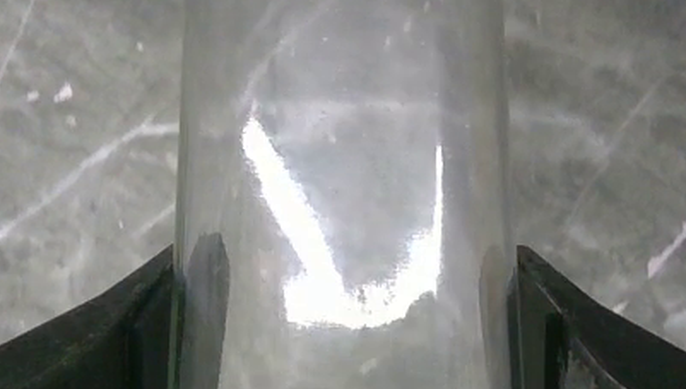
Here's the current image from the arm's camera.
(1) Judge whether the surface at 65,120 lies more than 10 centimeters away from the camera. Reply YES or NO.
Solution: YES
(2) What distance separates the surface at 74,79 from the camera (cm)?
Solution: around 26.7 centimeters
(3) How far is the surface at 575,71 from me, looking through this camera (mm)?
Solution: around 225 millimeters
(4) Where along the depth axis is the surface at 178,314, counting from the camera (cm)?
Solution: around 11.6 centimeters
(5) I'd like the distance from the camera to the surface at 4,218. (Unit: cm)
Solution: around 28.0 centimeters
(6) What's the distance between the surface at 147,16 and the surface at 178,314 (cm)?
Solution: around 16.7 centimeters
